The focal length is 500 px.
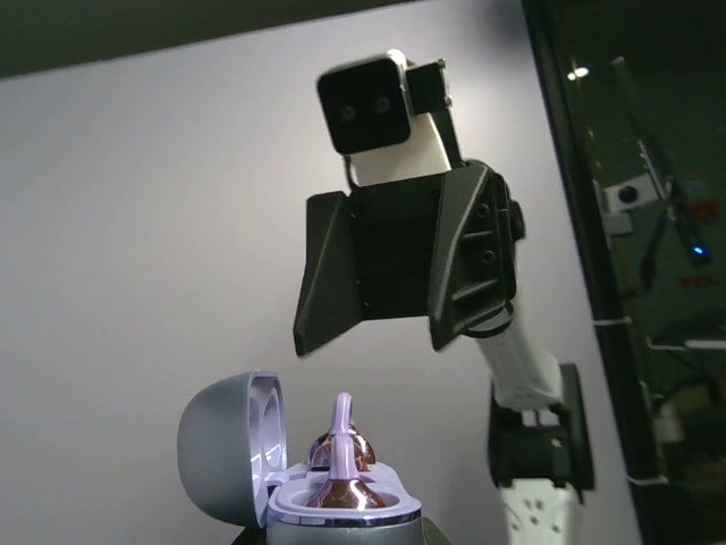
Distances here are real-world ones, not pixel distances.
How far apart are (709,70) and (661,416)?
2705 mm

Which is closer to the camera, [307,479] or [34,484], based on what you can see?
[307,479]

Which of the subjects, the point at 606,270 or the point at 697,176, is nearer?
the point at 606,270

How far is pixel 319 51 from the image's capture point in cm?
74.7

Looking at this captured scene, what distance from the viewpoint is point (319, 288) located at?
0.663 feet

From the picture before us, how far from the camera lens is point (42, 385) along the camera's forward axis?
667mm

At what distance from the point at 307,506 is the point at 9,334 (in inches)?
30.56

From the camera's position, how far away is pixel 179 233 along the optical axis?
70.1cm

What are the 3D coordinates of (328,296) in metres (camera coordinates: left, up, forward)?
(0.015, -0.010, 0.208)

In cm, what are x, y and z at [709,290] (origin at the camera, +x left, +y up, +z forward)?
(-170.0, -8.7, 247.5)

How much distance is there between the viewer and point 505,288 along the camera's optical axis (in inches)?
9.55

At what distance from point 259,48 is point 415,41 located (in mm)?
238

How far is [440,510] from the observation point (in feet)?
2.148

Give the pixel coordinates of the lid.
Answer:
(224, 452)

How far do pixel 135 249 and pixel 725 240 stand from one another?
9.111ft

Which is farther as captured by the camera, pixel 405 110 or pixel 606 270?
pixel 606 270

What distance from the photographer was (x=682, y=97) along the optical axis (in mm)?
2594

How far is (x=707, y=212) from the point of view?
2.506m
